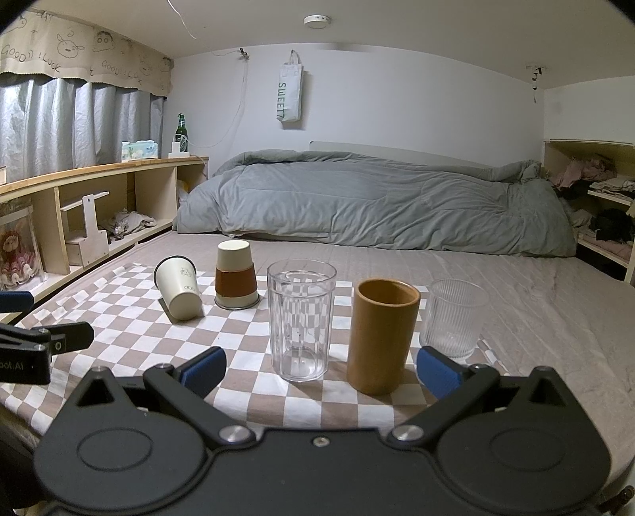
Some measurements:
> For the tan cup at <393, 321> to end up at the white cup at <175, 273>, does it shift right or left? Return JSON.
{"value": "left"}
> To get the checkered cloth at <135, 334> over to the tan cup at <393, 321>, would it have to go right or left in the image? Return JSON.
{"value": "right"}
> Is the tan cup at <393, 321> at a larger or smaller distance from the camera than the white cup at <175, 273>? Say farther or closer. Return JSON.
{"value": "closer"}
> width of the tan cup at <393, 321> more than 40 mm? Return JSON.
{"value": true}
